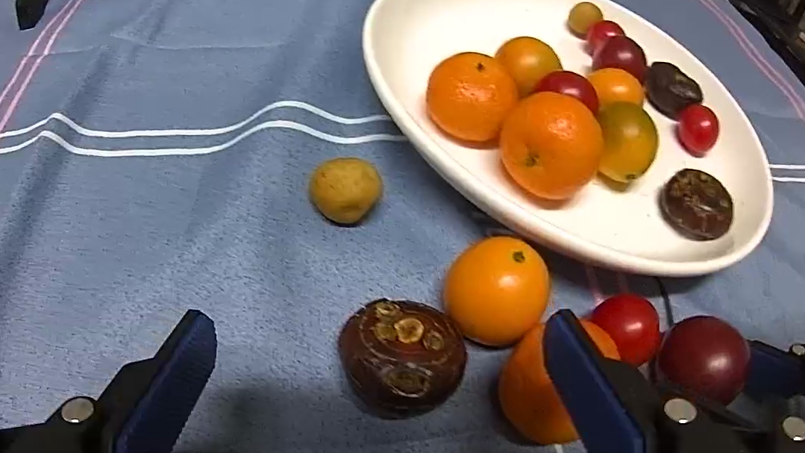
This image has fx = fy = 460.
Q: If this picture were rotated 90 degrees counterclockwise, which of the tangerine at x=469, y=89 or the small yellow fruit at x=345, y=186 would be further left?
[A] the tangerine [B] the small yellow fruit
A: A
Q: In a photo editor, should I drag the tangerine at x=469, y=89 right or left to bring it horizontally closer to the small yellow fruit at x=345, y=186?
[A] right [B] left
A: B
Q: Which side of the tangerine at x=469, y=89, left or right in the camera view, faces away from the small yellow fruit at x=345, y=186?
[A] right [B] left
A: A
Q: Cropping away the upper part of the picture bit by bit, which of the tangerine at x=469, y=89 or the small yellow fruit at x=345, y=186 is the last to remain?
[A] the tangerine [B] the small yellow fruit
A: B
